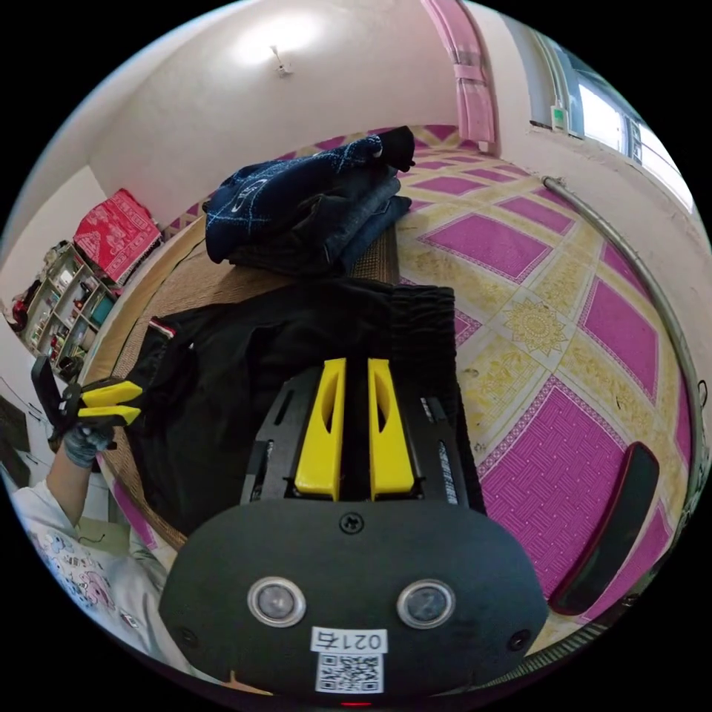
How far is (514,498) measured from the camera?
0.119 meters

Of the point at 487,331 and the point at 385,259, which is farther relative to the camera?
the point at 385,259

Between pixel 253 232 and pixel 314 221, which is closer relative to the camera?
pixel 314 221

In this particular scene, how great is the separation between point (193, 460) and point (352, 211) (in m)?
0.346

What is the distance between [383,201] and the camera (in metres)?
0.296

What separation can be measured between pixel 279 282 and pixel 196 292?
0.942ft

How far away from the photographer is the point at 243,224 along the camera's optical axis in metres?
0.245

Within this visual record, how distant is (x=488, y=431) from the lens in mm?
153

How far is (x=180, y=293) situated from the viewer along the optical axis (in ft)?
1.526

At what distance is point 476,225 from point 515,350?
0.283 m

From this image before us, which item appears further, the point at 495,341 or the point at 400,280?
the point at 400,280

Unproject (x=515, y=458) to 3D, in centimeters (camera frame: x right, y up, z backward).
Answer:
(13.9, -8.3, -13.5)

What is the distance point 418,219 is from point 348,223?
0.213m

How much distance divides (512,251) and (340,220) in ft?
0.920

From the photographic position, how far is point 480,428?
6.15 inches

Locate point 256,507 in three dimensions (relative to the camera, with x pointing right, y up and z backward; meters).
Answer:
(-0.026, -0.040, -0.046)

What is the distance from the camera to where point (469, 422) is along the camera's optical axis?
16.1 centimetres

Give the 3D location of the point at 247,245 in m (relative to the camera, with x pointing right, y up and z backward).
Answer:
(-0.170, 0.189, -0.288)

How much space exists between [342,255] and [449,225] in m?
0.244

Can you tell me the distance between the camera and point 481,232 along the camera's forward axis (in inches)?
11.48

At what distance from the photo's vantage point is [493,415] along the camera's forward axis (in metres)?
0.158
